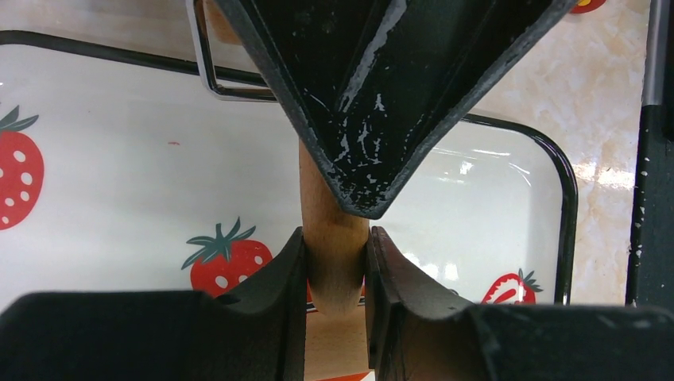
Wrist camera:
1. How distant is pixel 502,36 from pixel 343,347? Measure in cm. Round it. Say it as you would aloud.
fourteen centimetres
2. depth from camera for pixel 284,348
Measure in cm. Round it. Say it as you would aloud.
seven centimetres
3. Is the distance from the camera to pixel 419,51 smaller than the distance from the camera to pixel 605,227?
yes
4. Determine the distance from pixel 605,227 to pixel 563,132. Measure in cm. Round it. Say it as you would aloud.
seven centimetres
